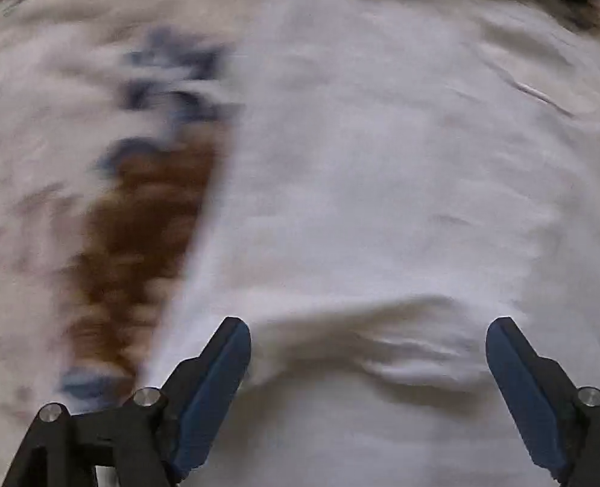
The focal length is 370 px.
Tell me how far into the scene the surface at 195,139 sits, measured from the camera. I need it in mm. 142 mm, roughly.
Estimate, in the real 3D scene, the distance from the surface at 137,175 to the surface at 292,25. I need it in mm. Around 100 mm.
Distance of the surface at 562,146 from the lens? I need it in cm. Its depth is about 15.5 cm.
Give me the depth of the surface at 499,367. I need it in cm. That's 9.8 cm.
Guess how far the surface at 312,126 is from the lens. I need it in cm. Its depth is about 14.7 cm.
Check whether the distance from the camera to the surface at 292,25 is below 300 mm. Yep
